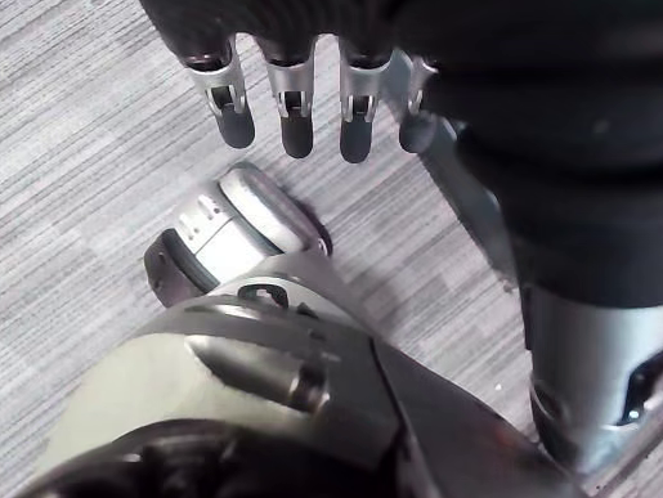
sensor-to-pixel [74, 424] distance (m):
0.122
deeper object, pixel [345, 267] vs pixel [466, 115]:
pixel [345, 267]
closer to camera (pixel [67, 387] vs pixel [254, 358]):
pixel [254, 358]
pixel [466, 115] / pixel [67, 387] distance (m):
0.640
